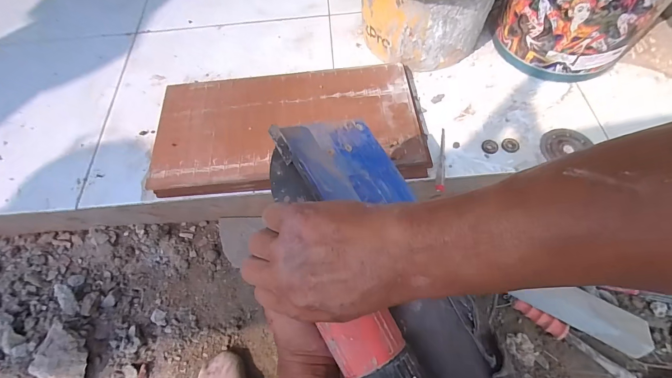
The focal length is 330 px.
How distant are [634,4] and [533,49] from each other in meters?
0.156

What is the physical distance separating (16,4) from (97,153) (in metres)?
1.005

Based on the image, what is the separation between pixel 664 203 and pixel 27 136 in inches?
39.43

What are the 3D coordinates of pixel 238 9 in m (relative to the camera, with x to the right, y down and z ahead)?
(-0.269, -0.493, 0.898)

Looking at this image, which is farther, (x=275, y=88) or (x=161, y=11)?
(x=161, y=11)

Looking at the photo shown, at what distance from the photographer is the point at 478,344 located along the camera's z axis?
1.048 ft

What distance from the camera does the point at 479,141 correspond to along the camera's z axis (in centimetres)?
62.9

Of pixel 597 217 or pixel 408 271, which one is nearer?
pixel 597 217

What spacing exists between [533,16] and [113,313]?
993mm

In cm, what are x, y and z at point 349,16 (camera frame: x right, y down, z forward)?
(3.4, -43.8, 82.9)

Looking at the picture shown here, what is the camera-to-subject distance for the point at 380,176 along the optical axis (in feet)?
1.171

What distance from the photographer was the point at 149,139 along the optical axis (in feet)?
2.266

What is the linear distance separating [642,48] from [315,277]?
0.961 meters

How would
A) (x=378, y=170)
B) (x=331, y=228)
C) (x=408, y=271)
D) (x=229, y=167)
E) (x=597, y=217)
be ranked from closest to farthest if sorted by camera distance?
(x=597, y=217)
(x=408, y=271)
(x=331, y=228)
(x=378, y=170)
(x=229, y=167)

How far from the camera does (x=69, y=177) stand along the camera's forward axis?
2.157 ft

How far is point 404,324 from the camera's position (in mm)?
324

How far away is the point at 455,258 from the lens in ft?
0.546

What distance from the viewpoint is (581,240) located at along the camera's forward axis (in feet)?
0.440

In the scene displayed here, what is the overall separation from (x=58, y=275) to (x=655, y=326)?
3.781 feet

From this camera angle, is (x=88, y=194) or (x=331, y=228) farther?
(x=88, y=194)

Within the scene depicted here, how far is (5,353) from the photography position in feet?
1.929

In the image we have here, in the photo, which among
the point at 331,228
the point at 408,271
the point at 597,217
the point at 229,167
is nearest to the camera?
the point at 597,217

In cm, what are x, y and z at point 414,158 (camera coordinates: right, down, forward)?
(13.9, -5.5, 57.8)
